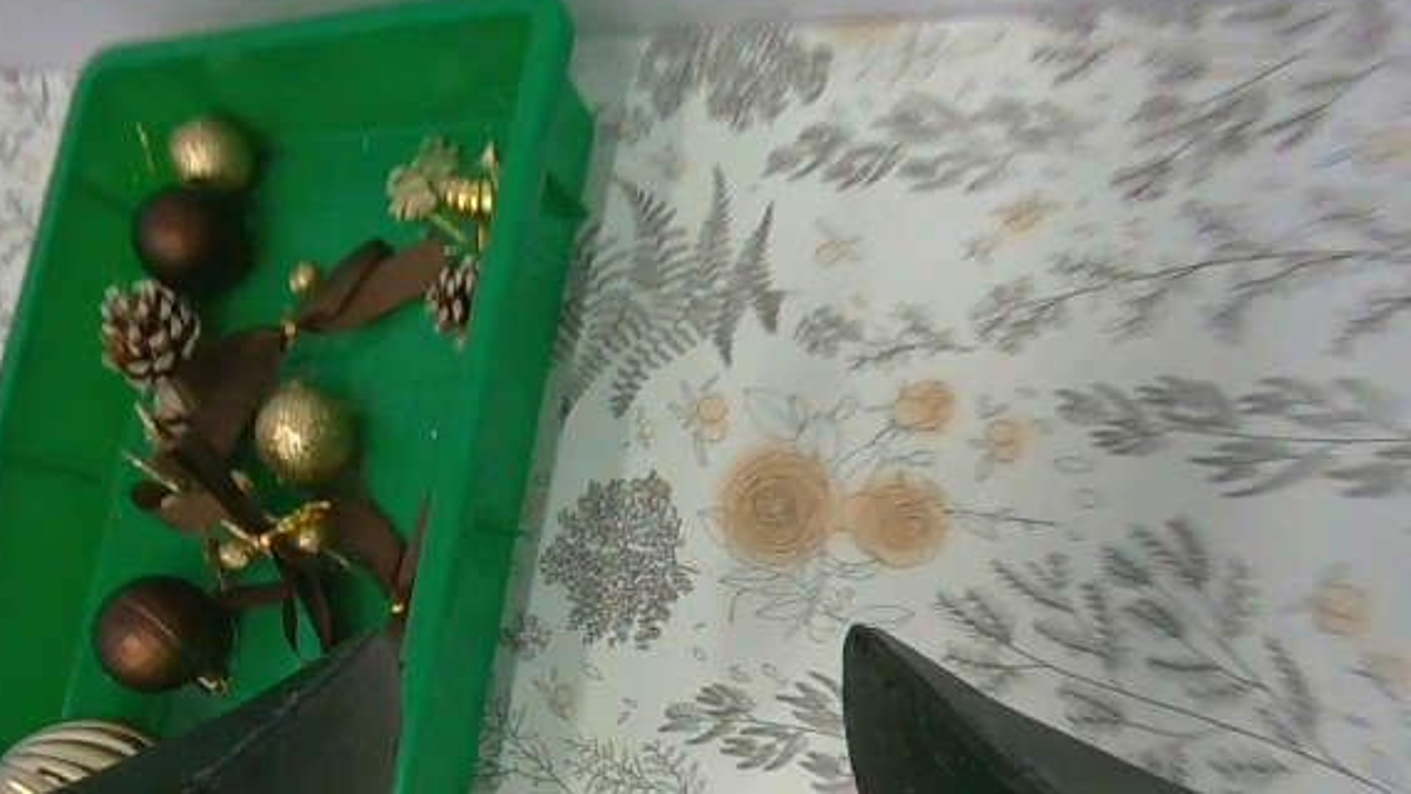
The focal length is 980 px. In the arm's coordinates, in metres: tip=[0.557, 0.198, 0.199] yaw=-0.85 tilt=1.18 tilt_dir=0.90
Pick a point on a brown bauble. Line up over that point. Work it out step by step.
Brown bauble: at (189, 231)
Going straight down, the gripper lands at: (846, 730)
Error right in the image ~ -0.255 m
Error up in the image ~ 0.215 m
Image right, in the arm's axes = (cos(yaw), sin(yaw)) = (cos(-0.85), sin(-0.85)) = (0.660, -0.751)
Image up, in the arm's axes = (-sin(yaw), cos(yaw)) = (0.751, 0.660)
Move = error right * image right + error up * image up = -0.255 * (0.660, -0.751) + 0.215 * (0.751, 0.660) = (-0.007, 0.333) m
Goal = tip + move = (0.557, 0.198) + (-0.007, 0.333) = (0.550, 0.531) m
Distance to move = sqrt((-0.007)**2 + 0.333**2) = 0.333 m
Lined up before the move (within 0.02 m)? 0.333 >= 0.02, so no
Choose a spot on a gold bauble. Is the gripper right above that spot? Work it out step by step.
Gold bauble: at (301, 425)
Going straight down, the gripper lands at: (846, 730)
Error right in the image ~ -0.191 m
Error up in the image ~ 0.119 m
Image right, in the arm's axes = (cos(yaw), sin(yaw)) = (cos(-0.85), sin(-0.85)) = (0.660, -0.751)
Image up, in the arm's axes = (-sin(yaw), cos(yaw)) = (0.751, 0.660)
Move = error right * image right + error up * image up = -0.191 * (0.660, -0.751) + 0.119 * (0.751, 0.660) = (-0.037, 0.222) m
Goal = tip + move = (0.557, 0.198) + (-0.037, 0.222) = (0.520, 0.420) m
Distance to move = sqrt((-0.037)**2 + 0.222**2) = 0.225 m
Lined up (within 0.02 m)? 0.225 >= 0.02, so no
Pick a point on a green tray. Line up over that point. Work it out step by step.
Green tray: at (338, 95)
Going straight down, the gripper lands at: (846, 730)
Error right in the image ~ -0.186 m
Error up in the image ~ 0.266 m
Image right, in the arm's axes = (cos(yaw), sin(yaw)) = (cos(-0.85), sin(-0.85)) = (0.660, -0.751)
Image up, in the arm's axes = (-sin(yaw), cos(yaw)) = (0.751, 0.660)
Move = error right * image right + error up * image up = -0.186 * (0.660, -0.751) + 0.266 * (0.751, 0.660) = (0.077, 0.315) m
Goal = tip + move = (0.557, 0.198) + (0.077, 0.315) = (0.634, 0.513) m
Distance to move = sqrt(0.077**2 + 0.315**2) = 0.324 m
Lined up before the move (within 0.02 m)? 0.324 >= 0.02, so no
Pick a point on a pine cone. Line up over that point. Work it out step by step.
Pine cone: at (147, 326)
Going straight down, the gripper lands at: (846, 730)
Error right in the image ~ -0.276 m
Error up in the image ~ 0.176 m
Image right, in the arm's axes = (cos(yaw), sin(yaw)) = (cos(-0.85), sin(-0.85)) = (0.660, -0.751)
Image up, in the arm's axes = (-sin(yaw), cos(yaw)) = (0.751, 0.660)
Move = error right * image right + error up * image up = -0.276 * (0.660, -0.751) + 0.176 * (0.751, 0.660) = (-0.050, 0.323) m
Goal = tip + move = (0.557, 0.198) + (-0.050, 0.323) = (0.507, 0.521) m
Distance to move = sqrt((-0.050)**2 + 0.323**2) = 0.327 m
Lined up before the move (within 0.02 m)? 0.327 >= 0.02, so no
